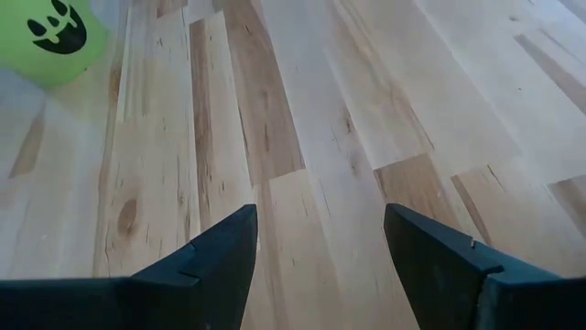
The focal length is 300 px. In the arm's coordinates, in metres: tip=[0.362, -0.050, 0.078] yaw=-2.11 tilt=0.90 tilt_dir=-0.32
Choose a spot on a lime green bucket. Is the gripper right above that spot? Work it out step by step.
Lime green bucket: pixel (55, 33)
Spot straight below the gripper: (353, 262)
Gap right in the image ~ -0.283 m
Gap up in the image ~ 0.236 m
Image right, in the arm's axes = (cos(yaw), sin(yaw)) = (cos(-2.11), sin(-2.11)) = (-0.513, -0.858)
Image up, in the arm's axes = (-sin(yaw), cos(yaw)) = (0.858, -0.513)
Move = gap right * image right + gap up * image up = -0.283 * (-0.513, -0.858) + 0.236 * (0.858, -0.513) = (0.348, 0.122) m
Goal = tip + move = (0.362, -0.050) + (0.348, 0.122) = (0.710, 0.072) m
Distance to move = sqrt(0.348**2 + 0.122**2) = 0.369 m
Lined up (within 0.02 m)? 0.369 >= 0.02, so no
